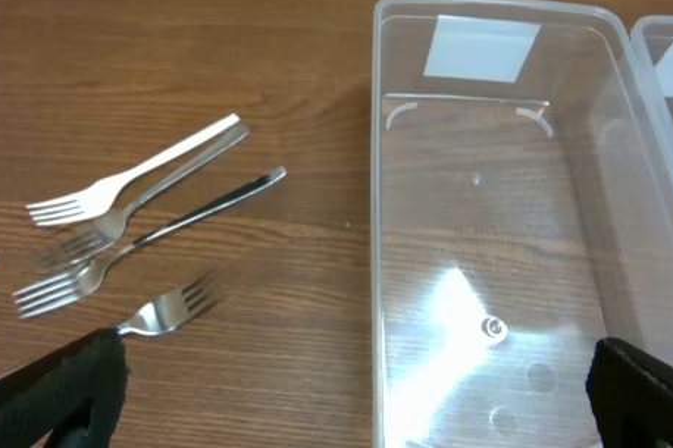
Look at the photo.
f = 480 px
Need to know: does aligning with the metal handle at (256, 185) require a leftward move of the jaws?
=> yes
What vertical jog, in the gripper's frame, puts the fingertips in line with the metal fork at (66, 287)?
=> down: 13.3 cm
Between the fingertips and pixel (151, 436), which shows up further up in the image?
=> the fingertips
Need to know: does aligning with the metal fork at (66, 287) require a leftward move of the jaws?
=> yes
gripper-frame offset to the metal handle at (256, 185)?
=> left: 8.1 cm, then down: 9.2 cm, then forward: 26.3 cm
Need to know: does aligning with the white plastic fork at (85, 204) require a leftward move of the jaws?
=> yes
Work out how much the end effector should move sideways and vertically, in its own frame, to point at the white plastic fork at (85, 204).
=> left: 20.4 cm, then down: 9.7 cm
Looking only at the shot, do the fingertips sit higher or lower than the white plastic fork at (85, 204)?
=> lower
